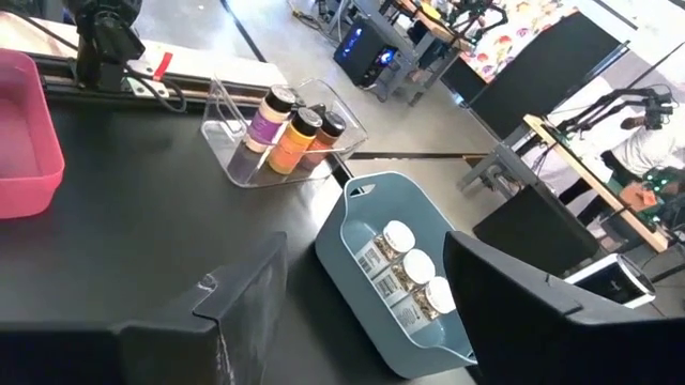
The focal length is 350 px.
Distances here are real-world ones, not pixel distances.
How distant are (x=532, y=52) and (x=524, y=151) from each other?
86.46 inches

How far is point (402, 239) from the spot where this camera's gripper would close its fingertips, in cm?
38.4

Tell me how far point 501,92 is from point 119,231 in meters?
5.096

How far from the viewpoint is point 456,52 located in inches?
140.08

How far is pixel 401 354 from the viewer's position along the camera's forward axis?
42.8cm

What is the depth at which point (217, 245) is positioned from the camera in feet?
1.459

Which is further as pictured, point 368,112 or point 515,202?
point 368,112

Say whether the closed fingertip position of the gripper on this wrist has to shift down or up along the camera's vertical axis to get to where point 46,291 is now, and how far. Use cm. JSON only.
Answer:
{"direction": "down", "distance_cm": 7.2}

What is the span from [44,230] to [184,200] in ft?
0.490

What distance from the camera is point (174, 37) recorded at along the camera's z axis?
2323mm

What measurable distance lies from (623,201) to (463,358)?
2.734m

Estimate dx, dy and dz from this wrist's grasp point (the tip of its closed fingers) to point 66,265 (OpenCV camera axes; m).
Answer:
(-0.278, 0.054, 0.227)

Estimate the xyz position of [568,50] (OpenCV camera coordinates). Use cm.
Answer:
(266.8, -165.4, 403.9)

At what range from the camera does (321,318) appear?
46.0 centimetres

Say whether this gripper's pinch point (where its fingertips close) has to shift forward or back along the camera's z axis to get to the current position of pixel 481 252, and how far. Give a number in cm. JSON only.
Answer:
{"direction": "back", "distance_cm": 2.1}

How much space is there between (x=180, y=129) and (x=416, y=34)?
3.492 meters

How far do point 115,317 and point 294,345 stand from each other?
192 mm

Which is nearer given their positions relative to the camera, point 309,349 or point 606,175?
point 309,349

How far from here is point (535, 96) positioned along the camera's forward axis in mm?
4329

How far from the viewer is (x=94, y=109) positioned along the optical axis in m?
0.478

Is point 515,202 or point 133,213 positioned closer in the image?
point 133,213

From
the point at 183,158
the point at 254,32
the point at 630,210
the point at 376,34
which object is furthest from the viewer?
the point at 376,34

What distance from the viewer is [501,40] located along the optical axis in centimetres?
460.6

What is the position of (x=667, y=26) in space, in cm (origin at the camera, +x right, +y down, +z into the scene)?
(314.4, -159.7, 333.6)

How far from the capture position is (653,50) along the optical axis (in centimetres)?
339.8

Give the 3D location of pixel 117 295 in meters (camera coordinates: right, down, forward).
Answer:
(-0.223, 0.103, 0.344)

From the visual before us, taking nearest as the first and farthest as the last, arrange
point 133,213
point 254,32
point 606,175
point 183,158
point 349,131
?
point 133,213
point 183,158
point 349,131
point 606,175
point 254,32
